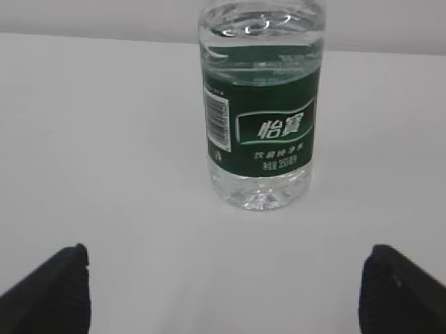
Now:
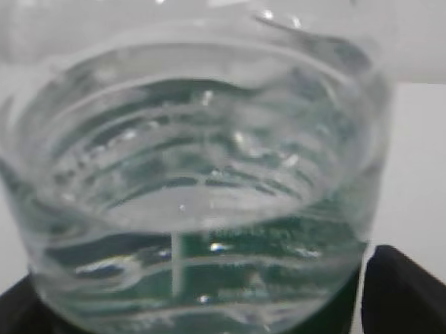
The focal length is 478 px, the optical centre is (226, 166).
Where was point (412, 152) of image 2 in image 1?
[381, 89]
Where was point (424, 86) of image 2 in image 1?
[398, 55]
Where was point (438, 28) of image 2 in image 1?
[410, 18]
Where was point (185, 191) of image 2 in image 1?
hidden
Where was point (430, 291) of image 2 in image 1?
on the gripper
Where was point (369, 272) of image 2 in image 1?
on the gripper
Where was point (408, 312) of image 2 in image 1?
on the gripper
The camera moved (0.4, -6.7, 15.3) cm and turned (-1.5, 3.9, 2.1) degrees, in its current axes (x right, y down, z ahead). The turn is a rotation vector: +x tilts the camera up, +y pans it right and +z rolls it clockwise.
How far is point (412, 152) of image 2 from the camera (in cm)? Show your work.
Same point in image 1: (381, 89)
Lens distortion: small
Corrected for the turn = (381, 89) rotated by (1.5, -3.9, -2.1) degrees = (343, 73)
Parallax in y = 73 - 152 = -79 px
Pixels from centre = 73 - 166 = -93 px
Depth = (focal length * move down - pixels from centre * move ahead) / parallax = (478 * (-6.7) - (-93) * 15.3) / (-79) = (-3202.6 - (-1422.9)) / (-79) = -1779.7 / (-79) = 22.5 cm
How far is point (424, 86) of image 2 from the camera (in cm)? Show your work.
Same point in image 1: (398, 55)
Lens distortion: small
Corrected for the turn = (398, 55) rotated by (1.5, -3.9, -2.1) degrees = (359, 39)
Parallax in x = 359 - 424 = -65 px
Pixels from centre = 359 - 226 = 133 px
Depth = (focal length * move right - pixels from centre * move ahead) / parallax = (478 * 0.4 - 133 * 15.3) / (-65) = (191.2 - 2034.9) / (-65) = -1843.7 / (-65) = 28.4 cm
